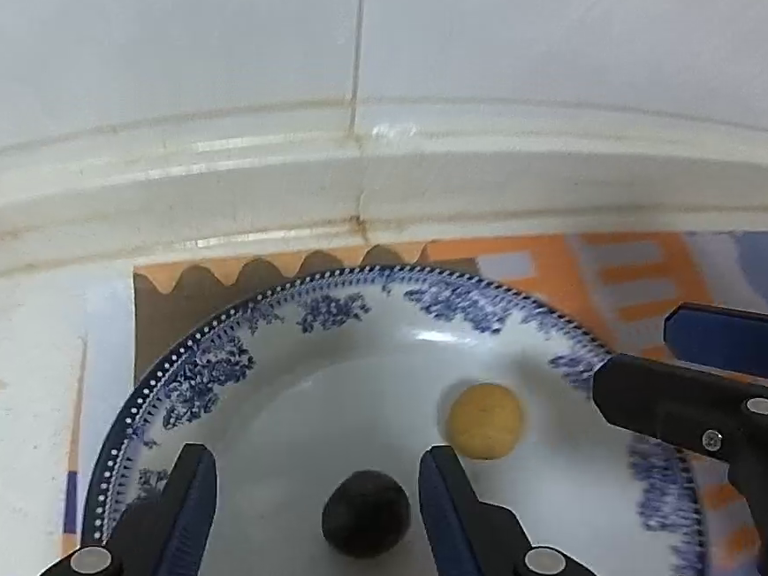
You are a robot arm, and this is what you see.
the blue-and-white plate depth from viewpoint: 20 centimeters
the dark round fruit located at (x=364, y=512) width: 3 centimeters
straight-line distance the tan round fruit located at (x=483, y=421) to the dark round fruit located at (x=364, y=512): 5 centimeters
